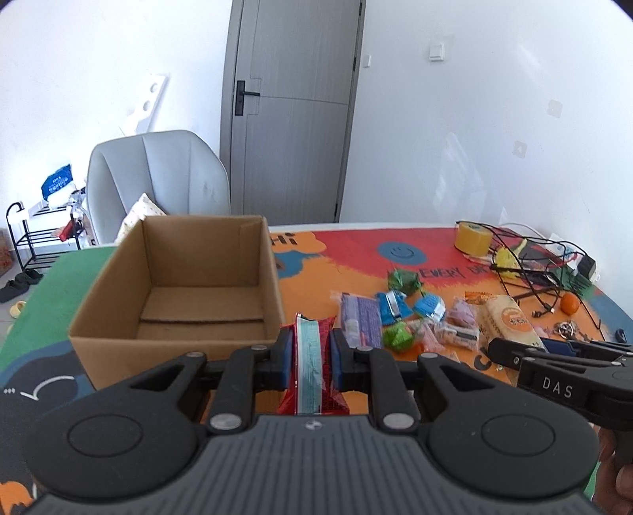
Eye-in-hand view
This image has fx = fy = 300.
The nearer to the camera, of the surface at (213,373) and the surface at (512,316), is the surface at (213,373).
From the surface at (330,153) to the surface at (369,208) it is 51 centimeters.
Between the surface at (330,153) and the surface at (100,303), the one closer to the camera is the surface at (100,303).
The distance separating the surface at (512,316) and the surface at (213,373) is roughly 22 centimeters.
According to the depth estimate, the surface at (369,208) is 175 centimeters from the camera.
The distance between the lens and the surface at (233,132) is 165 centimeters.
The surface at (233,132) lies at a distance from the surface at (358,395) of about 177 centimeters.
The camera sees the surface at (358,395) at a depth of 25 centimeters.
